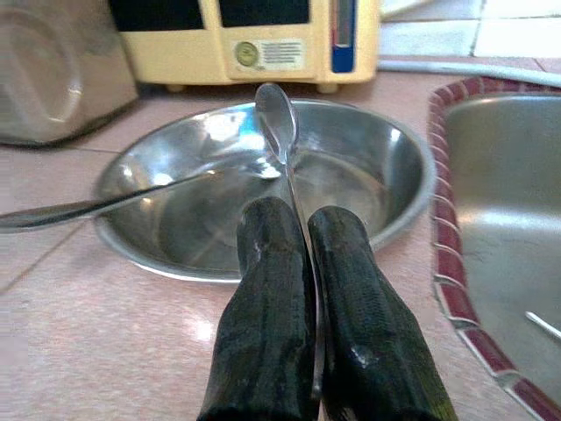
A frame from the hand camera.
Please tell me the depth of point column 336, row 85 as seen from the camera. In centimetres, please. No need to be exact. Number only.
30
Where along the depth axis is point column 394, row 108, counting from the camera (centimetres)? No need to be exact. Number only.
29
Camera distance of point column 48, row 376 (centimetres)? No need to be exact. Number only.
13
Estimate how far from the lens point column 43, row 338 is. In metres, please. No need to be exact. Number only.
0.14
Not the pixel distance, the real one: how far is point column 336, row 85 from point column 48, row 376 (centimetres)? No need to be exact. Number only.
27
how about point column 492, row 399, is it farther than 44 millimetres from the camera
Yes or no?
Yes
